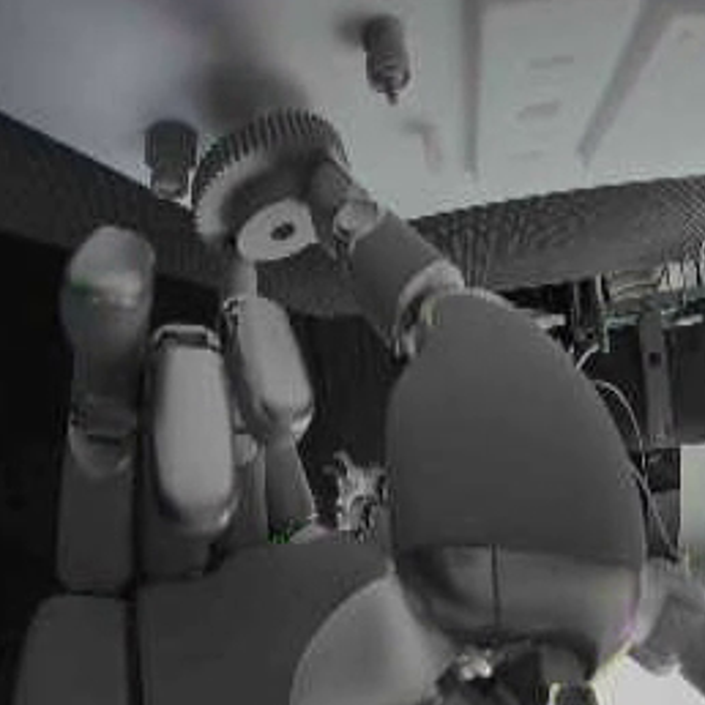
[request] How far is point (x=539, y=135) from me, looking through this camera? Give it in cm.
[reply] About 14.8 cm
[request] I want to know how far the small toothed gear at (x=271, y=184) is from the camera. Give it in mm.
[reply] About 115 mm
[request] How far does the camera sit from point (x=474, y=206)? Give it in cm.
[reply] About 25.4 cm
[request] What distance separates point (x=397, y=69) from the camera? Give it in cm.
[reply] About 9.4 cm
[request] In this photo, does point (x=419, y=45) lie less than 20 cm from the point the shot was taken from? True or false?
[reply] True
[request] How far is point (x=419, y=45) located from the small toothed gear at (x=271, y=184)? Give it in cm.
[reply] About 6.3 cm
